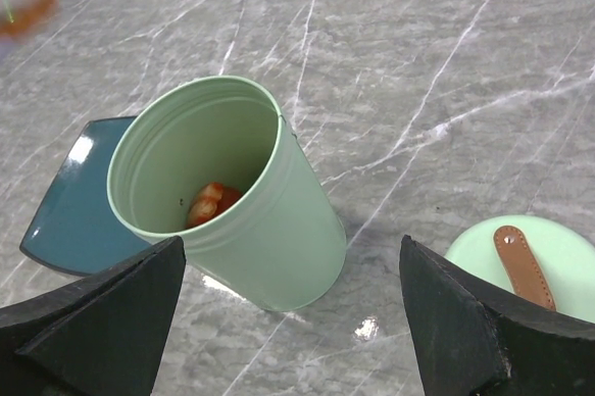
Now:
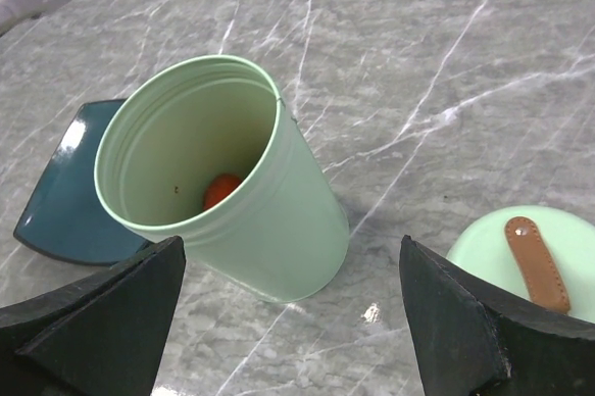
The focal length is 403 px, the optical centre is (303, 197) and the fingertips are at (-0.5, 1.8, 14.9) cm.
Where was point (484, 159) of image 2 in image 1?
[473, 172]
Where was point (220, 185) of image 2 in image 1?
[223, 197]
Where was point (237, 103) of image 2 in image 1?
[240, 120]
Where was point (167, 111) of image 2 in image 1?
[174, 128]
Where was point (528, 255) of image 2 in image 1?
[516, 262]
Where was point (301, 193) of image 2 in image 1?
[301, 204]
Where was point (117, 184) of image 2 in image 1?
[128, 194]
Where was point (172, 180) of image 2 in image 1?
[178, 192]
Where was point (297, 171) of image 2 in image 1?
[297, 183]
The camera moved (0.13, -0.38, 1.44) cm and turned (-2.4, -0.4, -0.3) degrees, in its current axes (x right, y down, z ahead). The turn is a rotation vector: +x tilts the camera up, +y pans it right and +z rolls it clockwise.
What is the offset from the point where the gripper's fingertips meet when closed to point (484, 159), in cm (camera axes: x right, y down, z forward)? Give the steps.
In image 1: (473, 172)
Lens distortion: small
Without the rotation = (473, 172) rotated by (2.4, 0.4, 0.3) degrees = (477, 156)
Disparity in x = 477 - 484 = -7 px, too small to triangulate
Depth by eye ≈ 31.0 cm
Right of the camera = (x - centre x) × depth / focal length = (484 - 303) × 31.0 / 403 = 13.9 cm
Down from the camera = (y - centre y) × depth / focal length = (159 - 197) × 31.0 / 403 = -2.9 cm
From the fingertips = (right, down, depth) - fingertips = (13.9, -2.9, 31.0) - (-0.5, 1.8, 14.9) = (14.4, -4.7, 16.1) cm
Would the fingertips close on that exact spot? no
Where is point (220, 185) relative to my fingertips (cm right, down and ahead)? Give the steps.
In image 1: (223, 197)
Lens distortion: small
Without the rotation = (223, 197) rotated by (2.4, 0.4, 0.3) degrees = (226, 180)
Disparity in x = 226 - 220 = 6 px, too small to triangulate
Depth by eye ≈ 28.7 cm
Right of the camera = (x - centre x) × depth / focal length = (220 - 303) × 28.7 / 403 = -5.9 cm
Down from the camera = (y - centre y) × depth / focal length = (185 - 197) × 28.7 / 403 = -0.9 cm
From the fingertips = (right, down, depth) - fingertips = (-5.9, -0.9, 28.7) - (-0.5, 1.8, 14.9) = (-5.4, -2.7, 13.8) cm
Would the fingertips close on that exact spot? no
